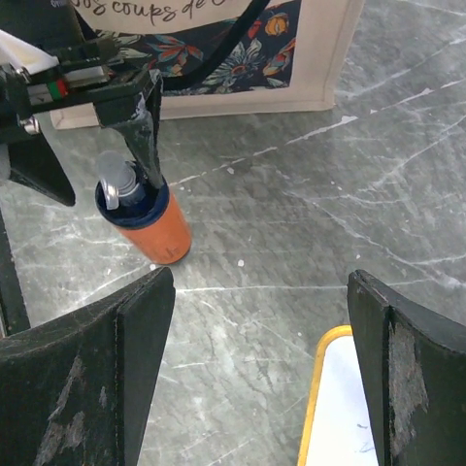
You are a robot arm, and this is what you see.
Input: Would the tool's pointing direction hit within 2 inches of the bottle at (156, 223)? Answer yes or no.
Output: No.
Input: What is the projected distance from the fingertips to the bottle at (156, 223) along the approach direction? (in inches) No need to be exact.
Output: 4 inches.
